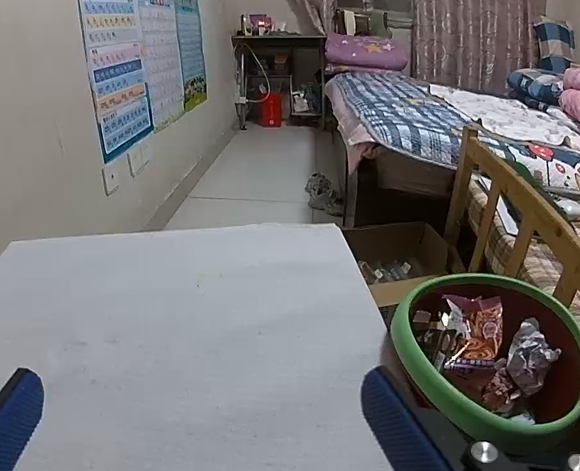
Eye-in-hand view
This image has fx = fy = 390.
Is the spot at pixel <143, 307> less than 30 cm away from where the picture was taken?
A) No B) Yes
A
